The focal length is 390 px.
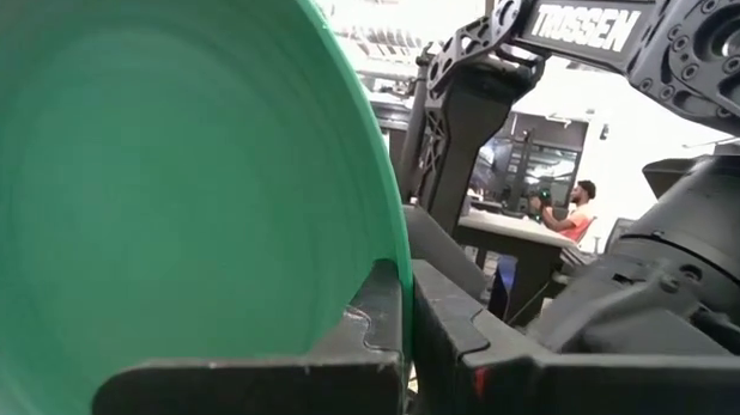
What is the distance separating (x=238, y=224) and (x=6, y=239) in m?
0.094

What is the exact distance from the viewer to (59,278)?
0.158 m

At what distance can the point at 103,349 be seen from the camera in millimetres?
161

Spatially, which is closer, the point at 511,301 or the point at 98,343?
the point at 98,343

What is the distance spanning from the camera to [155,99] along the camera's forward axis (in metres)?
0.139

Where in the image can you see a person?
(574, 220)

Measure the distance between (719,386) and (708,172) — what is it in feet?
0.554

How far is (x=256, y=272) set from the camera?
149 mm

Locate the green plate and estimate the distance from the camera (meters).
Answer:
(167,172), 0.146 meters

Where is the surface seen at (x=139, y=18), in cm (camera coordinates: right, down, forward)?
(-7.7, -6.3, 12.9)

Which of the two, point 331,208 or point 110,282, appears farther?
point 110,282

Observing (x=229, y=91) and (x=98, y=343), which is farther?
(x=98, y=343)

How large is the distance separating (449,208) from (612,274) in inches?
9.76

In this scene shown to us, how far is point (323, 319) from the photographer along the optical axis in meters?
0.139

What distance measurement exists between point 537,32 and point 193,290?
0.869 ft

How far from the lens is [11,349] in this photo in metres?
0.154

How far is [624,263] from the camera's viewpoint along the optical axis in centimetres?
15.2

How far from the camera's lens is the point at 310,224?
0.138m

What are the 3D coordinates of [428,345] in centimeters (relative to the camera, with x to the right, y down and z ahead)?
(1.2, 2.9, 8.1)
